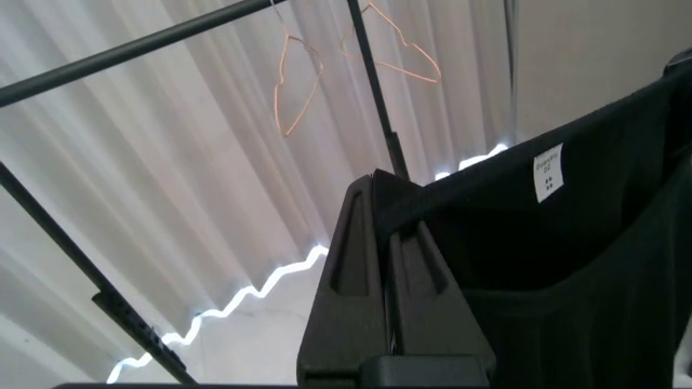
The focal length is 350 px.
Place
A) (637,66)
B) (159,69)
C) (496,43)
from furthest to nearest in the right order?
1. (496,43)
2. (637,66)
3. (159,69)

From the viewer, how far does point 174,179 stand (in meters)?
1.166

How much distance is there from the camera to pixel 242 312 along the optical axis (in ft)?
5.083

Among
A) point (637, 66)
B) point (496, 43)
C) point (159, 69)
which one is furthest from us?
point (496, 43)

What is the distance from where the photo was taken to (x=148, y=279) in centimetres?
125.9

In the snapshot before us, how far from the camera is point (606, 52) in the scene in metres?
1.282

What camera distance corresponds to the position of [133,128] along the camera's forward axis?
3.444 feet

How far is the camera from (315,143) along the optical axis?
1.337 meters

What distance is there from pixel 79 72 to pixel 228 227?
0.824 meters

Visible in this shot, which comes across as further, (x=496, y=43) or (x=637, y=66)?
(x=496, y=43)

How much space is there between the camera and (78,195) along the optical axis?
1.052 m

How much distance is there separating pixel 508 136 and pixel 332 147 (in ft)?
3.288

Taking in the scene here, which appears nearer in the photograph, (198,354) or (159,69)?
(159,69)

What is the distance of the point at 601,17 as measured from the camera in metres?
1.246

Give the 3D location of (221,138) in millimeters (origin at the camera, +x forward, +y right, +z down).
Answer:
(1179, -407, -195)

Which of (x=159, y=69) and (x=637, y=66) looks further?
(x=637, y=66)

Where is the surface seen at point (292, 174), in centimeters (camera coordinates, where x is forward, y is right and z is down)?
(135.2, -19.2, -8.6)

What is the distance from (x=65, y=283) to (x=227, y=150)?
2.171ft

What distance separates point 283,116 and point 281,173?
21.6cm

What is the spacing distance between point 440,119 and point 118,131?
1.217m

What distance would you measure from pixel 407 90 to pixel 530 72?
61.4 centimetres

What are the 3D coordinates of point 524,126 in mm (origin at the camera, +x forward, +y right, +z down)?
(1713, 891, -344)

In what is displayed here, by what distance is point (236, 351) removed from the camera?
1404mm
